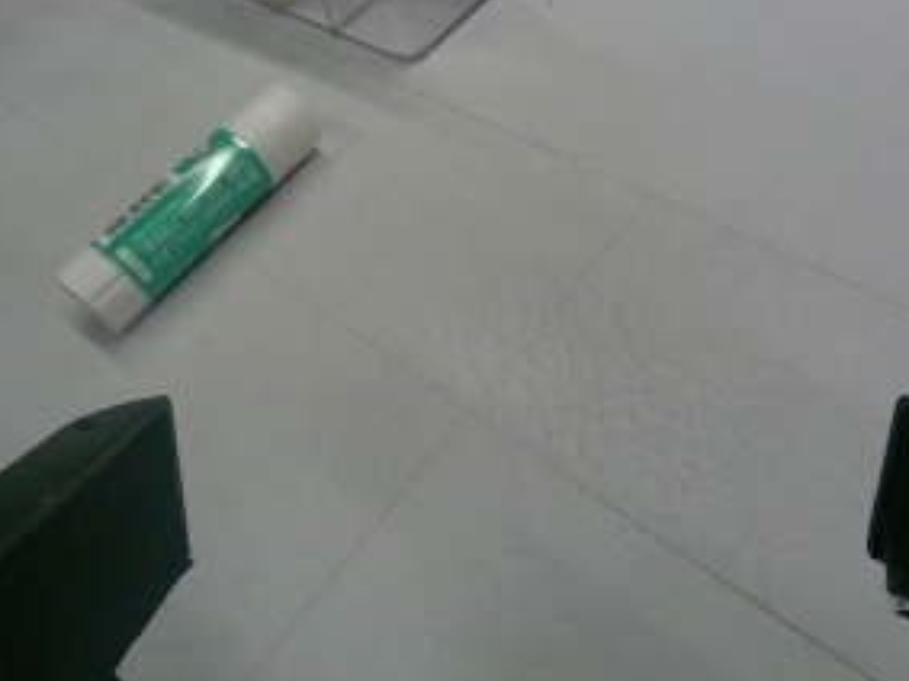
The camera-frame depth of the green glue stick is 21.5cm.
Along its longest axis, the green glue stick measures 9.5cm.
